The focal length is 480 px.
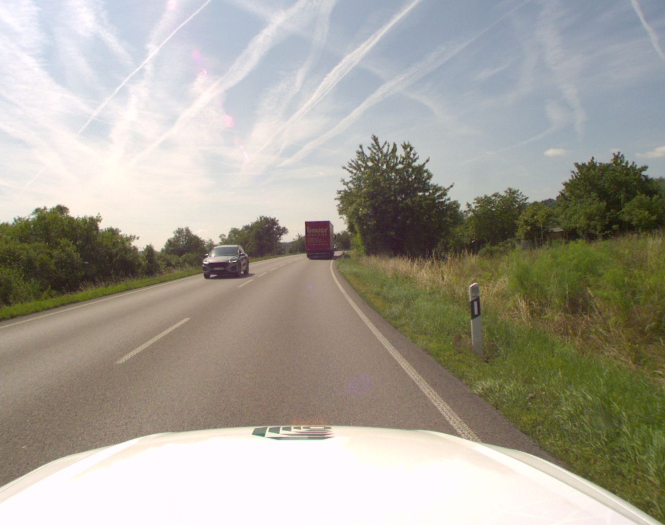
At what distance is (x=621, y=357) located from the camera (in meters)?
7.02

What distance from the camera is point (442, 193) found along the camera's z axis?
34338 millimetres

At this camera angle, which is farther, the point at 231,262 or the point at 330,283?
the point at 231,262

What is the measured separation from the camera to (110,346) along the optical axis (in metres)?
7.29

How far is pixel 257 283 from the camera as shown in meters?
19.1

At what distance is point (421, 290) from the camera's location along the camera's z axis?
44.9 ft

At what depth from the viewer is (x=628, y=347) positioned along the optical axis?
711 centimetres

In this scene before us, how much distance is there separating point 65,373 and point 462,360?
4.89 meters

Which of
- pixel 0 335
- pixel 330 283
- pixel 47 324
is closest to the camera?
pixel 0 335

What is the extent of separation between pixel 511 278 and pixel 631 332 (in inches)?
139

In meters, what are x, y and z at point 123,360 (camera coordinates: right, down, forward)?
(-2.83, 1.30, 6.34)

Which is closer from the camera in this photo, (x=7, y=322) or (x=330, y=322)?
(x=330, y=322)

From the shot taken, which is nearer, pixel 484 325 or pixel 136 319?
pixel 484 325

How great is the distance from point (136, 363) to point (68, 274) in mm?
20035

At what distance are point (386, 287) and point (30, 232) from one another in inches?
796

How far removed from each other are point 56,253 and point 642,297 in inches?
931

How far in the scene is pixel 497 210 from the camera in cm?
5496

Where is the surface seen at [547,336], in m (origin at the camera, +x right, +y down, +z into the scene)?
(2.96, 1.02, 7.18)

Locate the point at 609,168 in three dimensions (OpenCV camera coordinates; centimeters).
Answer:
(3192, -1090, 5957)

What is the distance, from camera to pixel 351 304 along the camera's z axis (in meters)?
12.3

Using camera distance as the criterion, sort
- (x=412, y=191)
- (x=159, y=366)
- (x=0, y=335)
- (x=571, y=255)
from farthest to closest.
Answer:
(x=412, y=191), (x=571, y=255), (x=0, y=335), (x=159, y=366)

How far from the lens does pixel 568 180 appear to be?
59394mm

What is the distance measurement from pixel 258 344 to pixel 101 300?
29.9ft
